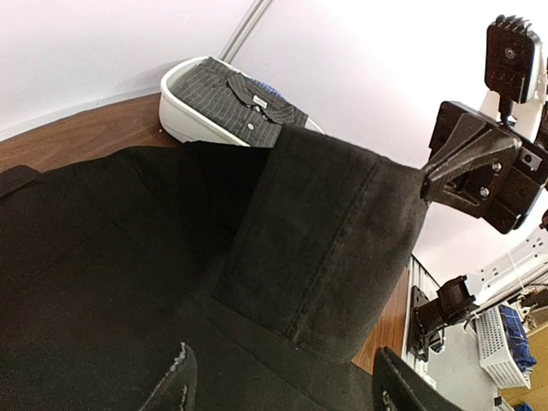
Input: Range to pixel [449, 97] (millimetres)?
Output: The camera is 524 millimetres from pixel [449, 97].
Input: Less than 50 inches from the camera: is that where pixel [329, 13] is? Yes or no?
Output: yes
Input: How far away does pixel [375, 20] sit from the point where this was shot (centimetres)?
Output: It's about 50.9 centimetres away.
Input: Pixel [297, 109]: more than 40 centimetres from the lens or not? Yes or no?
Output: yes
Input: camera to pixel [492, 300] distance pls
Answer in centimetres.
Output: 63.6 centimetres or so.
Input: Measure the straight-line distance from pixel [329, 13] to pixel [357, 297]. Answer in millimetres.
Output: That's roughly 633 millimetres.
